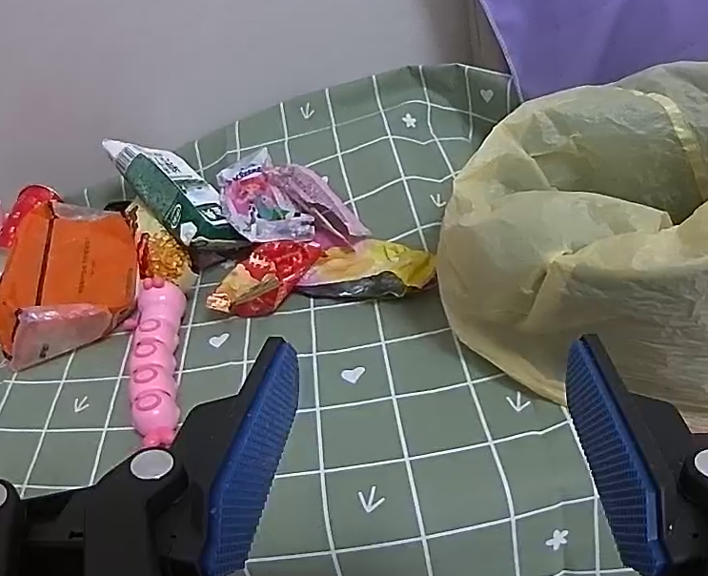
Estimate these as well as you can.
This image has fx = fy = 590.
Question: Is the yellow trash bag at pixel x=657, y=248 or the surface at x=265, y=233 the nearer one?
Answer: The yellow trash bag at pixel x=657, y=248 is nearer.

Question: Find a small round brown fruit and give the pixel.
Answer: The camera can't see the small round brown fruit from here.

